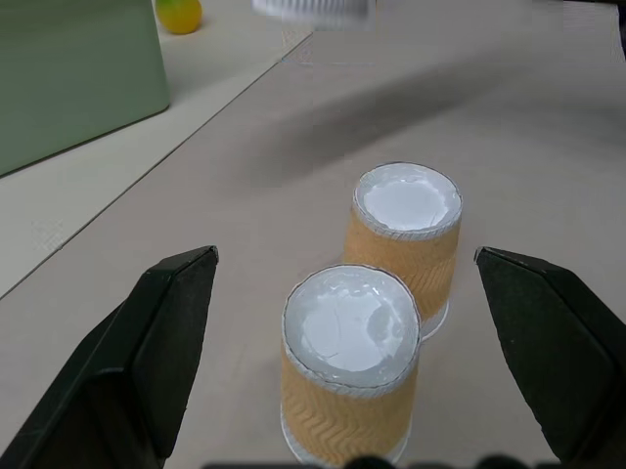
How far is the point at (x=20, y=367) from me, looking through this camera, in centimetres?
23.1 centimeters
How far is the point at (x=548, y=411) from me, looking through this camera, in centimetres?
7.4 centimeters
How far is the point at (x=165, y=215) from me, looking through this camera, in centimetres?
31.7 centimeters
How far is the point at (x=339, y=360) from me, looking through this camera, in centimetres?
13.1 centimeters
How far is the point at (x=190, y=133) from me, looking through this camera, in centimetres?
40.0 centimeters
